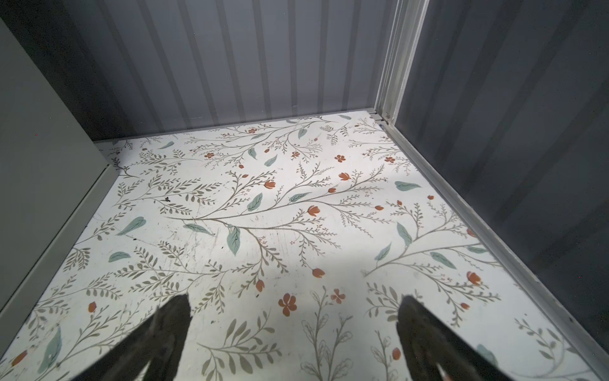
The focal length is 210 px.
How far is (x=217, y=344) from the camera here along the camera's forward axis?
0.173 metres

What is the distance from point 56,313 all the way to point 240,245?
0.170 meters

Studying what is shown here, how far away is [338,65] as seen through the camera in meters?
0.420

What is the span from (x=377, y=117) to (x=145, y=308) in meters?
0.472

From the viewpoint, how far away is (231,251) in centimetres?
23.0

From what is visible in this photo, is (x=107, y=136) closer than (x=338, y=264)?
No

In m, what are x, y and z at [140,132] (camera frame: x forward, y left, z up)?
(0.446, 0.319, 0.103)

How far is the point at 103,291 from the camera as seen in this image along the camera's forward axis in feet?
0.677

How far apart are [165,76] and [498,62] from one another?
494 millimetres

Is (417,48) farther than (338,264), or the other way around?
(417,48)

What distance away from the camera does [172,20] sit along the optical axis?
338 millimetres

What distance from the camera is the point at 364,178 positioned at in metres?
0.299

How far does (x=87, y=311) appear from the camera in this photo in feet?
0.637

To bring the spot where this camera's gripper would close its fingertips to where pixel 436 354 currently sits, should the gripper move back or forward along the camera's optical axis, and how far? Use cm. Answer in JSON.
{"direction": "back", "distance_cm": 2.4}

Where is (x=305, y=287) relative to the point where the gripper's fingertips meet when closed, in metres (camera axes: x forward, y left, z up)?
(0.106, -0.013, -0.039)

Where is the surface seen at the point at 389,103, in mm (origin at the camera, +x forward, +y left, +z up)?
(460, -207, 165)

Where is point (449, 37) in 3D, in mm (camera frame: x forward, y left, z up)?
(312, -229, 202)

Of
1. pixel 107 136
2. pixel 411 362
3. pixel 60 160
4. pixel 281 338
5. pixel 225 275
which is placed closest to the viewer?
pixel 411 362

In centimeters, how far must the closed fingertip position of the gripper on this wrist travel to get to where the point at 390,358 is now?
12.4

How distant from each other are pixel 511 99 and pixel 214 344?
0.384 metres

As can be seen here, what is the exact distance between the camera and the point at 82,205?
0.265 metres

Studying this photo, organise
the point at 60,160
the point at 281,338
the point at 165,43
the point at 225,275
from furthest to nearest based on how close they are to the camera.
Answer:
the point at 165,43 → the point at 60,160 → the point at 225,275 → the point at 281,338

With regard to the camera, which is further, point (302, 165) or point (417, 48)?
point (417, 48)

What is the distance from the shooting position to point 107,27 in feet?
1.085

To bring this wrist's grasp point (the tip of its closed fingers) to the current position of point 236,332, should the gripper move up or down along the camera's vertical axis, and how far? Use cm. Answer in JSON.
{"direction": "down", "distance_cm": 6.4}

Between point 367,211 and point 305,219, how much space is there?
75 mm

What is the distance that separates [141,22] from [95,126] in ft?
0.729
